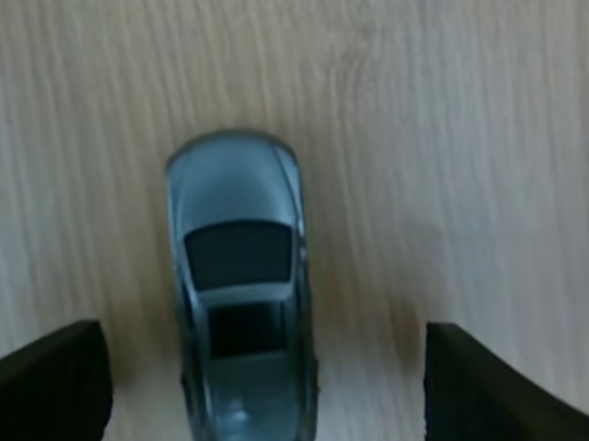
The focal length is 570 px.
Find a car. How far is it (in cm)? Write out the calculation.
Pixel: (233, 182)
Endpoints: (176, 303), (309, 292)
Apparent span = sqrt((309 - 176)^2 + (303 - 292)^2) = 133 px
True span ≈ 2.4 cm
Distance = focal length * true span / apparent span = 570 * 2.4 / 133 = 10.3 cm
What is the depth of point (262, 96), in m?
0.121
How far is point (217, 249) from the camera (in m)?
0.103
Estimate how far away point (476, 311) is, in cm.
13.0
